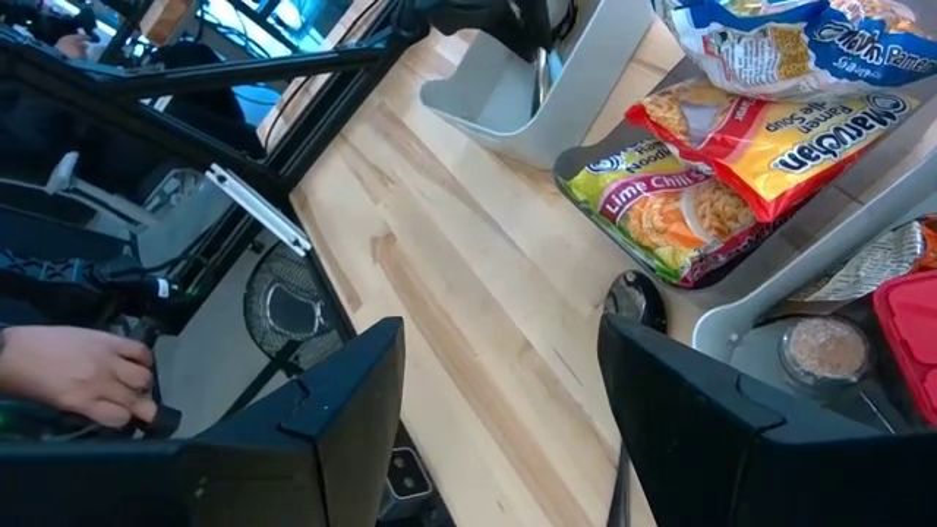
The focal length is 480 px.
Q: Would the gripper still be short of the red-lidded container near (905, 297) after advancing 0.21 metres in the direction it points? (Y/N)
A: N
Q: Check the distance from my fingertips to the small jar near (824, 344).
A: 0.209 metres
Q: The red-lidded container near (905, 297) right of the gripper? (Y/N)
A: Y
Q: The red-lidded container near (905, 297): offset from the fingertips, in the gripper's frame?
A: 0.182 metres to the right, 0.033 metres down and 0.092 metres forward
